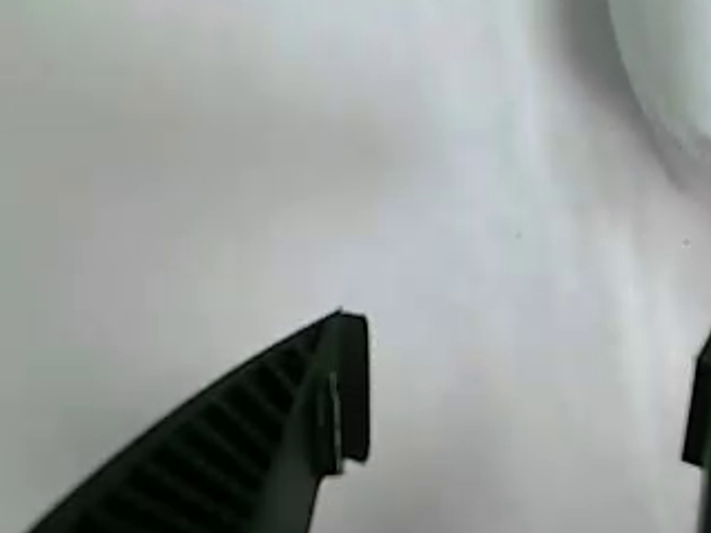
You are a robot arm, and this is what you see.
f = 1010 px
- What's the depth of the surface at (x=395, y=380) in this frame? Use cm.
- That's 20.2 centimeters.
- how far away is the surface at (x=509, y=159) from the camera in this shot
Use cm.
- That's 18.1 centimeters.
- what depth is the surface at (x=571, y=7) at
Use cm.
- About 16.9 centimeters from the camera.
